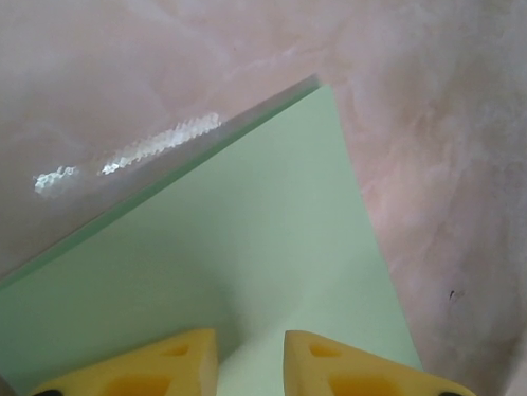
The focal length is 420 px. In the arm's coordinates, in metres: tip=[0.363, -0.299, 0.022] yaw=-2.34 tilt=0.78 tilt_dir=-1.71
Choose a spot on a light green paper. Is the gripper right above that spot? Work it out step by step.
Light green paper: pixel (256, 247)
Where the gripper would land: (231, 340)
Offset right in the picture: about 0.007 m
Offset up in the picture: about 0.023 m
Picture right, in the arm's axes = (cos(yaw), sin(yaw)) = (cos(-2.34), sin(-2.34)) = (-0.696, -0.718)
Picture up, in the arm's axes = (-sin(yaw), cos(yaw)) = (0.718, -0.696)
Move = offset right * picture right + offset up * picture up = 0.007 * (-0.696, -0.718) + 0.023 * (0.718, -0.696) = (0.012, -0.021) m
Target = tip + move = (0.363, -0.299) + (0.012, -0.021) = (0.375, -0.320) m
Length of the move = sqrt(0.012^2 + (-0.021)^2) = 0.024 m
Lined up (within 0.02 m)? 0.024 >= 0.02, so no
